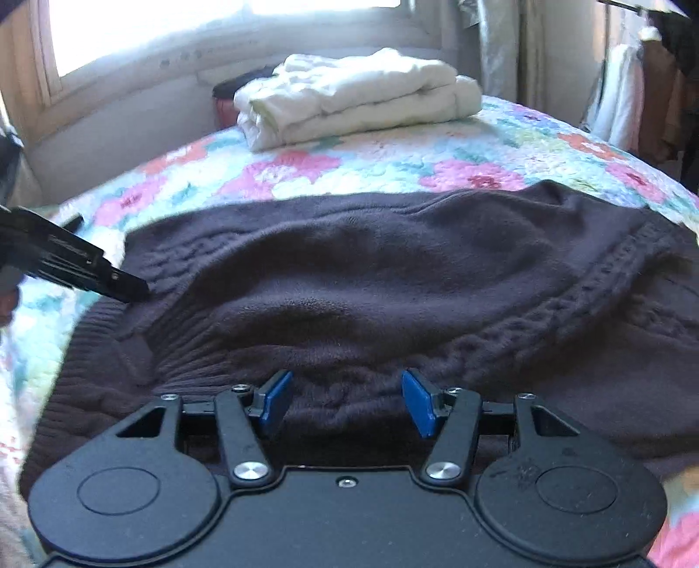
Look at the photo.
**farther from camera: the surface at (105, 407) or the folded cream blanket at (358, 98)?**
The folded cream blanket at (358, 98)

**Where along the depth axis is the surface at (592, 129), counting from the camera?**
0.778 meters

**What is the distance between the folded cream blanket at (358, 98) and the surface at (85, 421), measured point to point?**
0.574 meters

